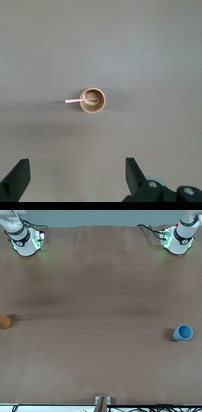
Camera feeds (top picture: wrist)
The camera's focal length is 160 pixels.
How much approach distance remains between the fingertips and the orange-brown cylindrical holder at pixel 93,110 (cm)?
Approximately 41.9cm.
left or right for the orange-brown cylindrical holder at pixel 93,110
Right.
